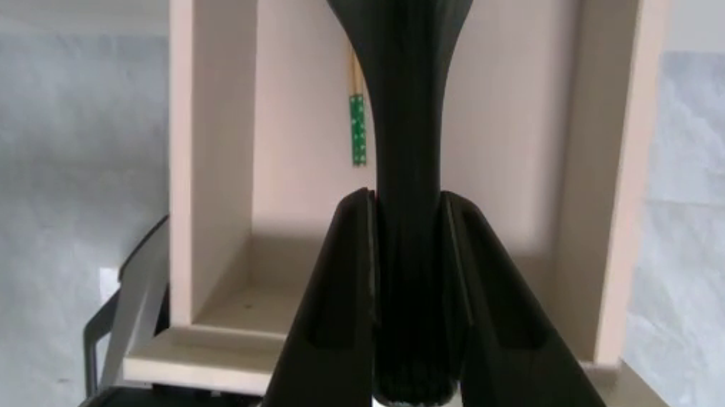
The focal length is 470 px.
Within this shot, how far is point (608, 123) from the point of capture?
348 millimetres

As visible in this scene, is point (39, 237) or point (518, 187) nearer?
point (518, 187)

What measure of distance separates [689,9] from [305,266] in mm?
580

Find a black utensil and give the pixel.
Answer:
(403,92)

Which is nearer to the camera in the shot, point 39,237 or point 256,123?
point 256,123

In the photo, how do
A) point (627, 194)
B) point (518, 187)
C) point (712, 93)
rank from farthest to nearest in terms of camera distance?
1. point (712, 93)
2. point (518, 187)
3. point (627, 194)

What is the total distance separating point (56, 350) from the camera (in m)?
1.030

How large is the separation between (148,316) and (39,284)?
0.528 metres

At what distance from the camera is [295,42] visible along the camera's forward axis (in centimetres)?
50.9

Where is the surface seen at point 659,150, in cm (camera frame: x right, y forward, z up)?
(51.0, 78.8, 9.0)

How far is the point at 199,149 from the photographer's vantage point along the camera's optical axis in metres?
0.391

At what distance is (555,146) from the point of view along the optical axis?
1.564 feet

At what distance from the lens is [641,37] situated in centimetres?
31.0

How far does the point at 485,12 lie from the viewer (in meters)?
0.489

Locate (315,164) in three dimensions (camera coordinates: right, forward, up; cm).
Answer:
(-5.1, 51.9, 4.2)

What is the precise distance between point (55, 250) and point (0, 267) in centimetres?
13.4

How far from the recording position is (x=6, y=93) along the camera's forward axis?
0.980 metres

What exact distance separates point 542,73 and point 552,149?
79mm
